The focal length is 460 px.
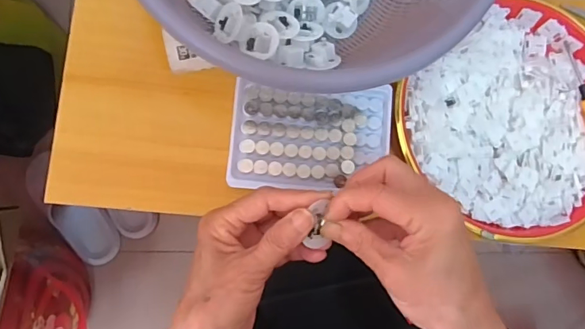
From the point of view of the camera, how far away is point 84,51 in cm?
38.1

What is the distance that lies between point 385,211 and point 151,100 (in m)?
0.227

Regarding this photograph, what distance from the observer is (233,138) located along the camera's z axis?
362 mm

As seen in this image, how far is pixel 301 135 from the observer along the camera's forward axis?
367 mm

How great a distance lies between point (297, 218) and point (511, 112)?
0.249 m

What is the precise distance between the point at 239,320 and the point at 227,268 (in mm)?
32

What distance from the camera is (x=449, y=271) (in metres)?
0.260

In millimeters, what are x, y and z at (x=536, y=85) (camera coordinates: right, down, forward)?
(220, -71, 411)

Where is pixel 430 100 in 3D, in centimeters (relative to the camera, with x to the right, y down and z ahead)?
(12.0, -5.6, 40.0)

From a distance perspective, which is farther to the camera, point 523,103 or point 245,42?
point 523,103

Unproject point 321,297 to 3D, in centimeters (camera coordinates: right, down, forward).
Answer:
(3.0, 13.5, 46.5)

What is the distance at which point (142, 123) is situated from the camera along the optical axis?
1.261 ft

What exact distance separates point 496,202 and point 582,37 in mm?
180

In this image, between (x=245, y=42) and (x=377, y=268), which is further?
(x=245, y=42)

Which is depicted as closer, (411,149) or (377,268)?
(377,268)

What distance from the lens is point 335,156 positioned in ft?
1.209

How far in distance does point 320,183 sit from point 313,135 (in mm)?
39

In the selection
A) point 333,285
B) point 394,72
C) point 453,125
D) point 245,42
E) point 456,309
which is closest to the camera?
point 456,309

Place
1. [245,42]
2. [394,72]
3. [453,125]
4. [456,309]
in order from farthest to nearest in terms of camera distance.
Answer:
1. [453,125]
2. [245,42]
3. [394,72]
4. [456,309]

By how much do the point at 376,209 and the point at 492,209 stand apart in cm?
18.8

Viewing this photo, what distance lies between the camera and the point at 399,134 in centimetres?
39.1

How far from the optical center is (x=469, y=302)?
26.2 centimetres

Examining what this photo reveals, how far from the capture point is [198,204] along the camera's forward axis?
1.254ft
